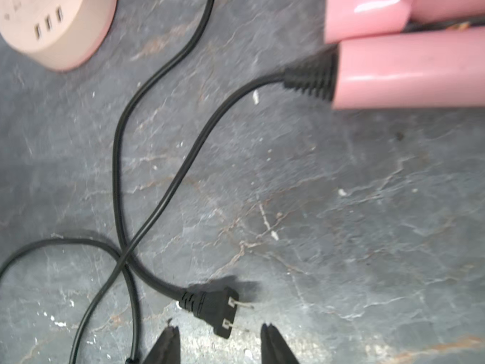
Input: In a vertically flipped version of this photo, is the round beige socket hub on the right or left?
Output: left
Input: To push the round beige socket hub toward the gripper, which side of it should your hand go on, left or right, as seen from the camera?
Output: left
